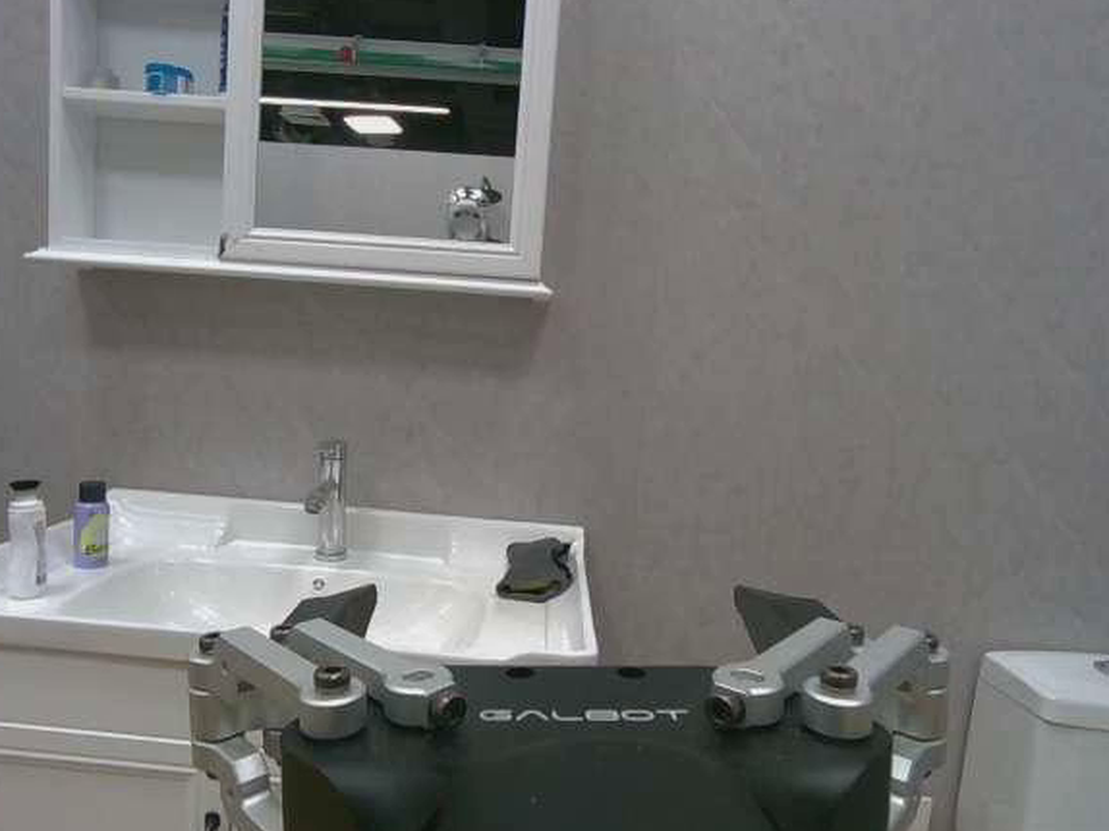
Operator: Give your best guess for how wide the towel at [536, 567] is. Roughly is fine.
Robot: 96 mm
